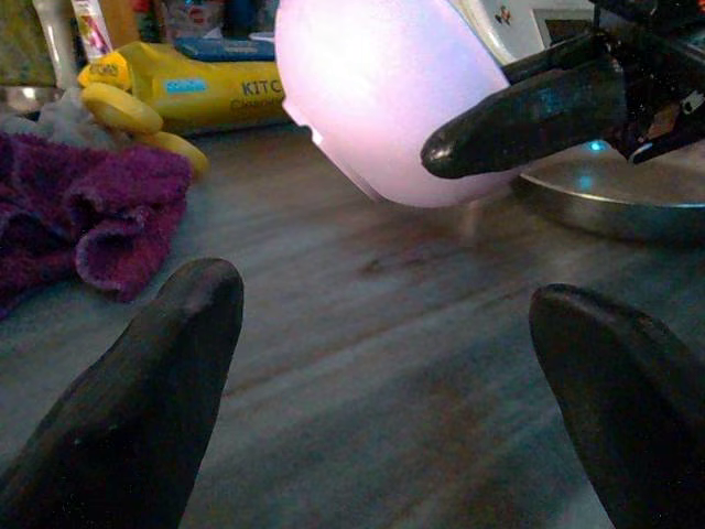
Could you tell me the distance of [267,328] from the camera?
0.163 metres

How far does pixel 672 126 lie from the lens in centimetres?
14.4

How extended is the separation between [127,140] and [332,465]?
9.46 inches

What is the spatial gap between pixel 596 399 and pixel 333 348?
3.67 inches

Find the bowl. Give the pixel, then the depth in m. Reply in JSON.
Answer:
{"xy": [387, 99], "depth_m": 0.153}

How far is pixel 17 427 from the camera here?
0.411ft

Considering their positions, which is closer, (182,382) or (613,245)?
(182,382)

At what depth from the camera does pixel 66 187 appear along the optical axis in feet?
0.664

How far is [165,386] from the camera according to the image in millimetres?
63

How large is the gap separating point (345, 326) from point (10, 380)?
0.110 m

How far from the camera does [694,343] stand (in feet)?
0.529

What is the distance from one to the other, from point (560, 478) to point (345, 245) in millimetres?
135

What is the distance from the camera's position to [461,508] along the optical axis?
10.8 cm

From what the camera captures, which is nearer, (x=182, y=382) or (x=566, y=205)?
(x=182, y=382)

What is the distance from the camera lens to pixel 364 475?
11.5 cm

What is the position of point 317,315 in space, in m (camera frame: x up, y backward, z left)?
(-0.019, -0.170, 0.015)

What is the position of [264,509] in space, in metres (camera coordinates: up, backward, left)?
(-0.059, -0.107, 0.022)

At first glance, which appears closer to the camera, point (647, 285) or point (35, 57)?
point (647, 285)
